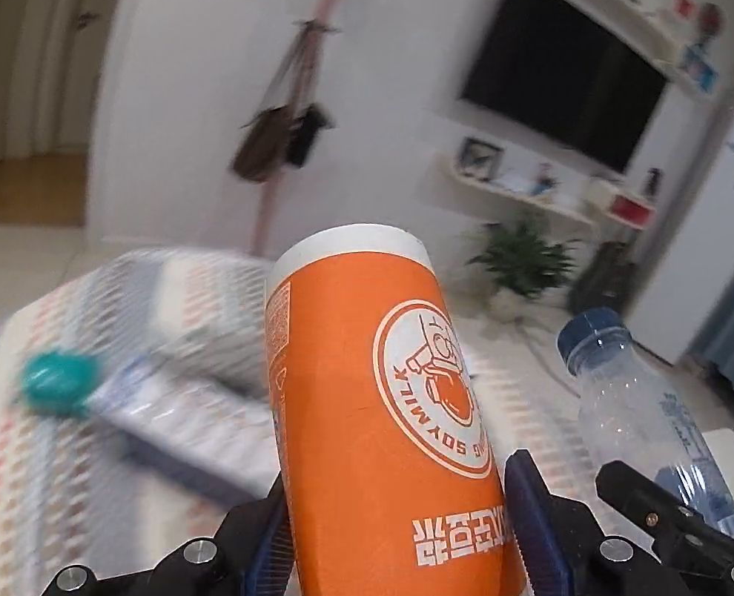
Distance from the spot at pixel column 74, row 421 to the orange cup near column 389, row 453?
23.2cm
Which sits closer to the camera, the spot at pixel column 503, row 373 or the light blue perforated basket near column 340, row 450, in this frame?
I can't answer that: there isn't a light blue perforated basket in the photo.
